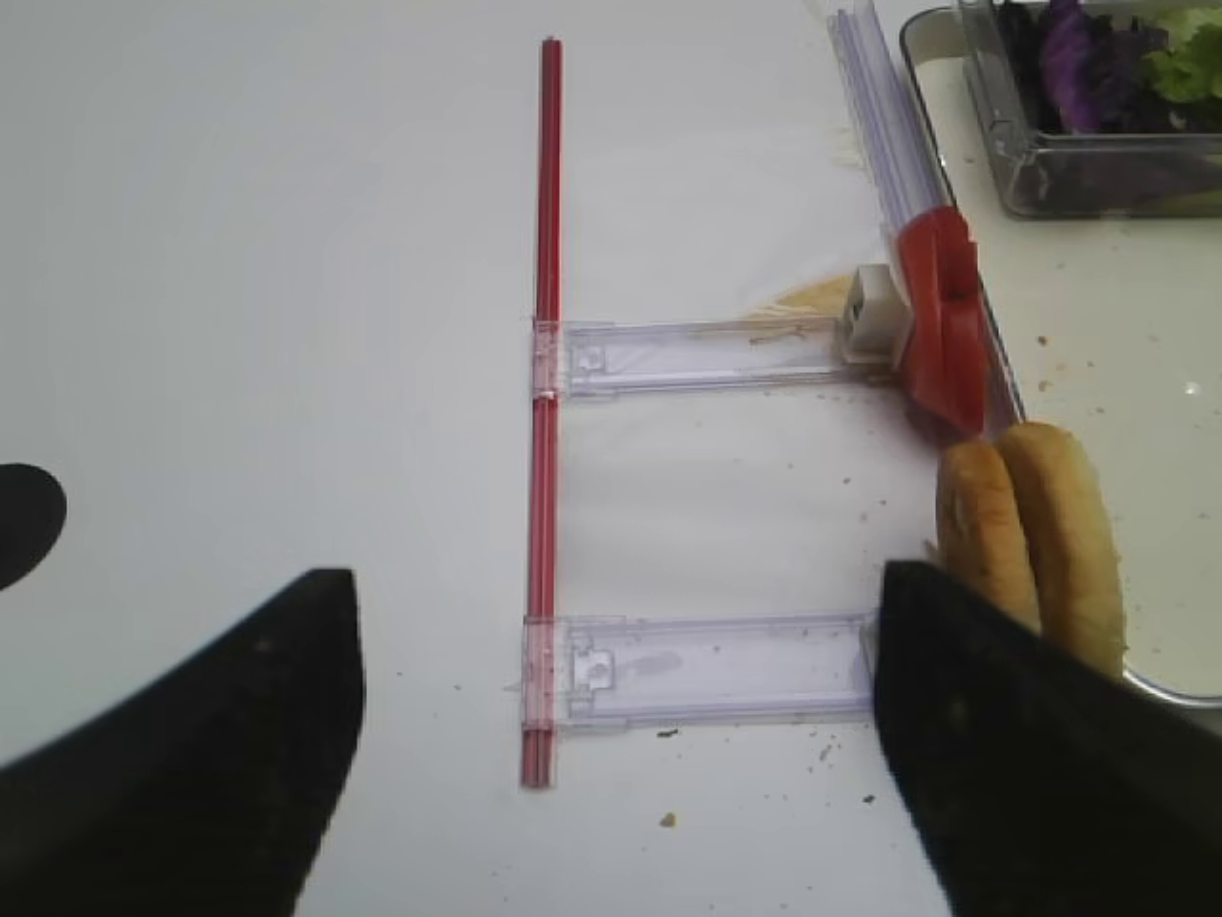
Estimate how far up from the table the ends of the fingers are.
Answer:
approximately 210mm
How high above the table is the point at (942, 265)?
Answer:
approximately 59mm
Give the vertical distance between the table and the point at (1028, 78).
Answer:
approximately 36mm
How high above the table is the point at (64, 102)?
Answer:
approximately 0mm
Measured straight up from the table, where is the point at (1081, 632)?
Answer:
approximately 85mm
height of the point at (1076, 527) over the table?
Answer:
approximately 96mm
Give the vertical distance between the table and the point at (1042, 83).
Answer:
approximately 34mm
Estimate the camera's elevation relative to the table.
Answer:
approximately 327mm
